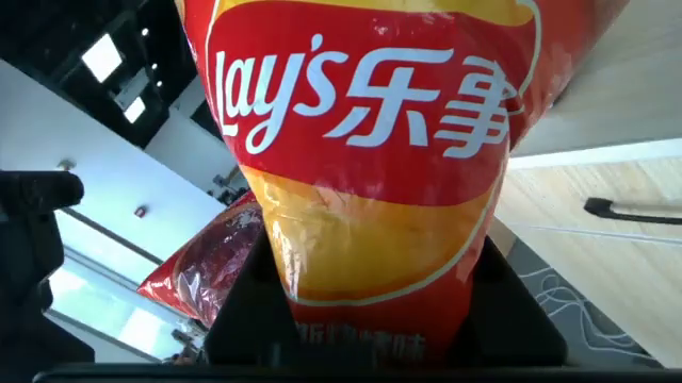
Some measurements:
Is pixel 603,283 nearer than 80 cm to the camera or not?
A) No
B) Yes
B
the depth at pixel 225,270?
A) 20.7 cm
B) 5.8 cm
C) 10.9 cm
C
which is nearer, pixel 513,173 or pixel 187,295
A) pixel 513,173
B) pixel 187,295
B
